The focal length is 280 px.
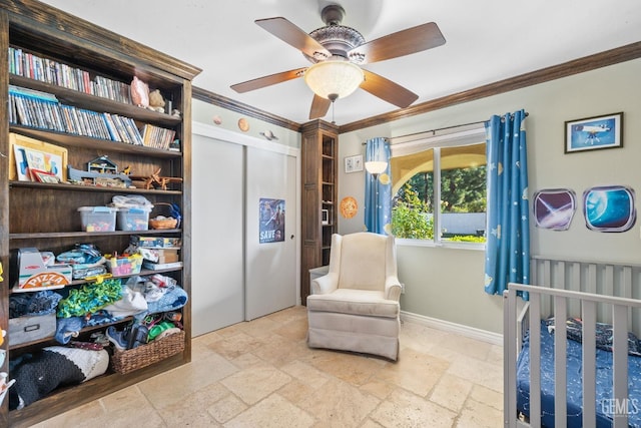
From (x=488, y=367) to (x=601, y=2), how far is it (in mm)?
2510

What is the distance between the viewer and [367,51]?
153 centimetres

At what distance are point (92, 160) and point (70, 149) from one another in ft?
0.46

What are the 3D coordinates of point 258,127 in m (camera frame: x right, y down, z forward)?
(-0.73, -1.02, 3.34)

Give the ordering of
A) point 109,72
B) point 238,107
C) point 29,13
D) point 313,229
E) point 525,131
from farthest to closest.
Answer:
point 313,229
point 238,107
point 525,131
point 109,72
point 29,13

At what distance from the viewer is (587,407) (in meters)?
1.18

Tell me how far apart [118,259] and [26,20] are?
1473 millimetres

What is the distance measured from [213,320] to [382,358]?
1.73m

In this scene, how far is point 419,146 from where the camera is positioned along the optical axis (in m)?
3.22

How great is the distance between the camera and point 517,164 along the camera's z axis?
248cm

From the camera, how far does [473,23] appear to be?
5.88 ft

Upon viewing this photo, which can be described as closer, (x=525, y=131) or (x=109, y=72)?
(x=109, y=72)

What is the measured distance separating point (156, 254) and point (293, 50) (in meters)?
1.85

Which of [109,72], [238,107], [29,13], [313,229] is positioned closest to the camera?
[29,13]

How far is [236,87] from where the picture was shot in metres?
1.91

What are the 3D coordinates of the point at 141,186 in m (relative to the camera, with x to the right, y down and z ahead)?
(-1.38, -0.21, 2.19)

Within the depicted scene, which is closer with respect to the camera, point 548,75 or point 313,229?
point 548,75

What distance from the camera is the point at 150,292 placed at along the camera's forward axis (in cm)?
208

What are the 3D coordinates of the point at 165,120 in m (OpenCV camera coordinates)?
(-1.26, -0.76, 2.30)

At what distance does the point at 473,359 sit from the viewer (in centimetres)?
237

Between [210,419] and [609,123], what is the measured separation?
11.3ft

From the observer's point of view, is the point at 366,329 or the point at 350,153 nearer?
the point at 366,329

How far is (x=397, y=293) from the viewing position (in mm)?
2475
